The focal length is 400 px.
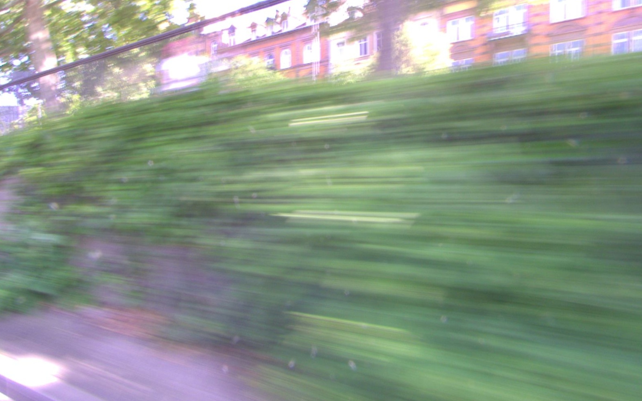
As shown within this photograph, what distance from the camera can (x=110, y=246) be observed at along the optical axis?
4.37 metres

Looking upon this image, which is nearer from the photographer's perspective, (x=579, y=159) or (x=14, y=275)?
(x=579, y=159)

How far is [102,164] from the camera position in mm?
3500

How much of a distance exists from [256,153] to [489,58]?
62.7 inches

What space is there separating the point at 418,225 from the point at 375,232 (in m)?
0.40

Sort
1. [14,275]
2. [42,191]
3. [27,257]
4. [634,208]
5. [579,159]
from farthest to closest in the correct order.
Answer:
[14,275], [42,191], [27,257], [579,159], [634,208]

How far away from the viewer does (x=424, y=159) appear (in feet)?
7.76

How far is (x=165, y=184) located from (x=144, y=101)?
1.19m

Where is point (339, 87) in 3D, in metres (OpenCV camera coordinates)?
(0.13, -0.80, 2.96)

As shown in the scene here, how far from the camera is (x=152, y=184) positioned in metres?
3.30

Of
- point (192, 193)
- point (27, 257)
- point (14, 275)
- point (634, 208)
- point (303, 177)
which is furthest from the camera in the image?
point (14, 275)

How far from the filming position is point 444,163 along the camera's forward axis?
6.46ft

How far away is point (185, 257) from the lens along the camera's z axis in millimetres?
3484

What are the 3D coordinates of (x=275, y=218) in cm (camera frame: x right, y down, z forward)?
(-29, 11, 249)

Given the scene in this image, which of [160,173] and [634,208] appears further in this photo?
[160,173]

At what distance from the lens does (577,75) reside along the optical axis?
6.93ft

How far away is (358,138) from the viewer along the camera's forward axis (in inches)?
101

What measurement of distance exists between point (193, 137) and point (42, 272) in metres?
2.82

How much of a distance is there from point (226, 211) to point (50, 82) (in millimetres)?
4013

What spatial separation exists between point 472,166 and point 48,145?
446cm

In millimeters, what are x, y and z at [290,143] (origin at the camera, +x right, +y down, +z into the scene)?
(-194, -346, 2522)

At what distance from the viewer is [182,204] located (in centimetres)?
322
